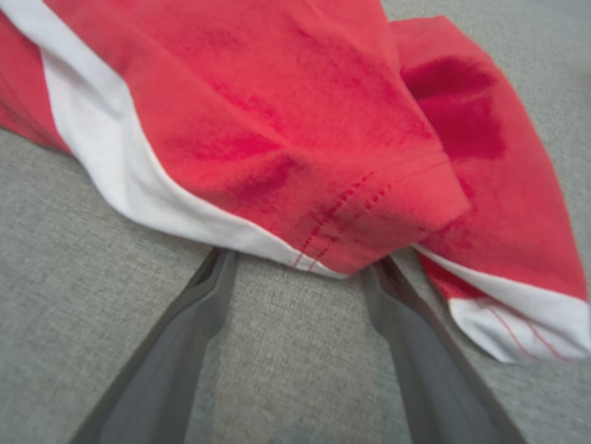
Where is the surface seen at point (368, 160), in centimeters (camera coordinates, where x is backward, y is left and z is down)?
(-7.6, -1.8, -1.5)

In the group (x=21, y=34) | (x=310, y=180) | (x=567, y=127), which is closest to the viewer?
(x=310, y=180)

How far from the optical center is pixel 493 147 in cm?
8.9

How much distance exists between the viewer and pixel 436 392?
2.40 inches

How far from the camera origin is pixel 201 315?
7.6 centimetres

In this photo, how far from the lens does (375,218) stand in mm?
75

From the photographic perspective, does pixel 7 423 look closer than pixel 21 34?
Yes

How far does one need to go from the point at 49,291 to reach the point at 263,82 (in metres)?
0.096

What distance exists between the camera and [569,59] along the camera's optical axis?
0.604ft

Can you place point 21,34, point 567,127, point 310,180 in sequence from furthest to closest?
point 567,127 → point 21,34 → point 310,180

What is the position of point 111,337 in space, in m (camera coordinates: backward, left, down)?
(-0.090, 0.056, 0.035)

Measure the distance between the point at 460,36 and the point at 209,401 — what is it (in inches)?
5.74

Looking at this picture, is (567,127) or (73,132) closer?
(73,132)

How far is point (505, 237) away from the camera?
0.082 m

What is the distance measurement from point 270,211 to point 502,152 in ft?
0.223

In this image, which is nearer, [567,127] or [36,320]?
[36,320]

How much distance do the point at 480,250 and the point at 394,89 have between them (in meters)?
0.052

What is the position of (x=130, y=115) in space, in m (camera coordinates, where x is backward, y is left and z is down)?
(-0.088, 0.049, -0.032)

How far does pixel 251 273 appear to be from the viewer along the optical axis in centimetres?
10.1

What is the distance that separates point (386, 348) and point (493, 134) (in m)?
0.071

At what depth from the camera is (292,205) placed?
0.270 ft

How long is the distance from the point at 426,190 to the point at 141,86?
3.28 inches

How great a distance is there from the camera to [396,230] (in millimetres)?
75
